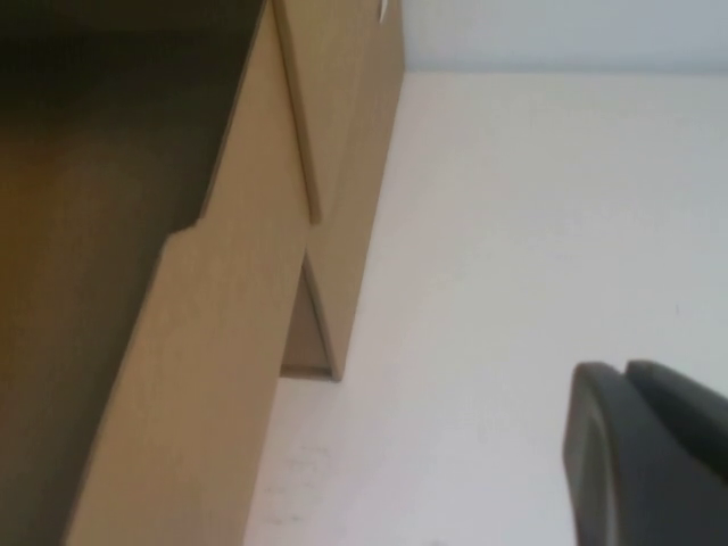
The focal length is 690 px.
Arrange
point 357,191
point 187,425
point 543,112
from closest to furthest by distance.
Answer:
point 187,425, point 357,191, point 543,112

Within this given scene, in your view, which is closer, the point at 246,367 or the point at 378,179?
the point at 246,367

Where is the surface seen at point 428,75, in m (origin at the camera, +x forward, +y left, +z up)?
(0.651, -0.069, 0.194)

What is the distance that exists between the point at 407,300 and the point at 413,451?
113 mm

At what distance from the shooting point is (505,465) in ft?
1.292

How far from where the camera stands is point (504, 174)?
0.550 metres

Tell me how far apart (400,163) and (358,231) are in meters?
0.125

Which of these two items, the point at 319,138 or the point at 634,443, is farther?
the point at 319,138

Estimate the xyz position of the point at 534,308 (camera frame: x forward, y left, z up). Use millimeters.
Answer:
(461, -120, -19)

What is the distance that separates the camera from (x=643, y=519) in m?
0.069

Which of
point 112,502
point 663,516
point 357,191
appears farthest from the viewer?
point 357,191

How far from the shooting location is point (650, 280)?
46.5 centimetres

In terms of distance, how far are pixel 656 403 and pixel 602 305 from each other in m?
0.380

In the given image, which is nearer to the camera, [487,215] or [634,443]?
[634,443]

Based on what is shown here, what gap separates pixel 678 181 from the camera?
1.708ft

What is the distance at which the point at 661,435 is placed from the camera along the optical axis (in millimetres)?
88

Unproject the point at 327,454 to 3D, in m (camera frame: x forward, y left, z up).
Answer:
(0.412, 0.017, -0.104)

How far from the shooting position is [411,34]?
64.3cm

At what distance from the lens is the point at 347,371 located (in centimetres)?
44.8

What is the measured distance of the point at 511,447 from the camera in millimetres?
400

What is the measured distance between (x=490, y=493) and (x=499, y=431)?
0.038 meters

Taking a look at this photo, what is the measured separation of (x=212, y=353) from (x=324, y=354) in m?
0.200

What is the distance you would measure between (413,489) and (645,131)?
1.172 feet
